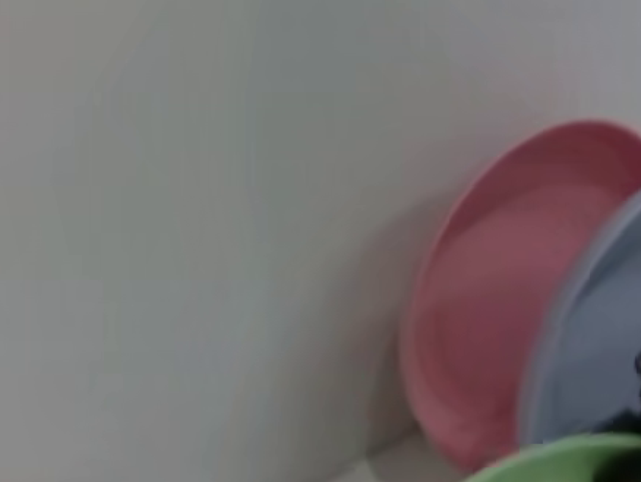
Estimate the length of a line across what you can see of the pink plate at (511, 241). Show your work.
True span ≈ 18.5 cm
Opposite edges: (428, 434), (594, 122)
Span in pixels = √((594 - 428)² + (434 - 122)²) = 353 px
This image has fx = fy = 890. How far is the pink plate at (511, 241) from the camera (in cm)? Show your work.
Distance = focal length × true span / span in pixels = 890 × 18.5 / 353 = 46.6 cm
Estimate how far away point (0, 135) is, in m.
0.348
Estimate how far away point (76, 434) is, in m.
0.427
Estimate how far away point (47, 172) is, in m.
0.364
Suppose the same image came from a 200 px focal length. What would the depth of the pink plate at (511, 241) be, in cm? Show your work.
Distance = focal length × true span / span in pixels = 200 × 18.5 / 353 = 10.5 cm
